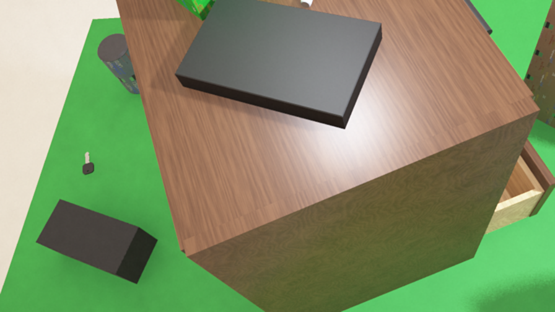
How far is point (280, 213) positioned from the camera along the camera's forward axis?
41.0 centimetres

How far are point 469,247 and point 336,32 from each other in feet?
1.37

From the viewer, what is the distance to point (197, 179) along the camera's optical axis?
1.445ft

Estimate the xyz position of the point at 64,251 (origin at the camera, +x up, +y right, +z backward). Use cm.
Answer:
(-15.9, -35.5, -86.2)

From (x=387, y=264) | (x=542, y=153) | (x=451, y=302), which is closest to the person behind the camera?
(x=387, y=264)

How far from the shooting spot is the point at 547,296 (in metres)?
0.74

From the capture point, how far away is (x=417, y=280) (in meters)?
0.79

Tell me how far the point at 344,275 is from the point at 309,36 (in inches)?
12.07

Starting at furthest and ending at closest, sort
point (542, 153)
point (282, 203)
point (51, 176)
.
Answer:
point (51, 176)
point (542, 153)
point (282, 203)

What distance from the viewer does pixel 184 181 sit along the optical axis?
17.41 inches

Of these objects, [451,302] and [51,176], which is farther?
[51,176]

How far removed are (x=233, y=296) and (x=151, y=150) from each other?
336 mm

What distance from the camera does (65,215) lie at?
2.927ft

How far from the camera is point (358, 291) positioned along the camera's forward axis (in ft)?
2.37

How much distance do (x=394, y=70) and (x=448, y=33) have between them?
58mm

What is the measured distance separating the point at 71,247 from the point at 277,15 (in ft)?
1.94

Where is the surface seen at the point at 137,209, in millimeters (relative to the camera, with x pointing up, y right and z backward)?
(-99, -259, -955)

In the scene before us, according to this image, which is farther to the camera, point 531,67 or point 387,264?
point 531,67

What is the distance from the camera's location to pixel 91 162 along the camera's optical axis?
1.02 metres

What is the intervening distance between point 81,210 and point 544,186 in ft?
2.37

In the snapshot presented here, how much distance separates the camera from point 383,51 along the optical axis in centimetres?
45.6

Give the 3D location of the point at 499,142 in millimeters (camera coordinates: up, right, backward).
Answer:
(12, 184, -428)
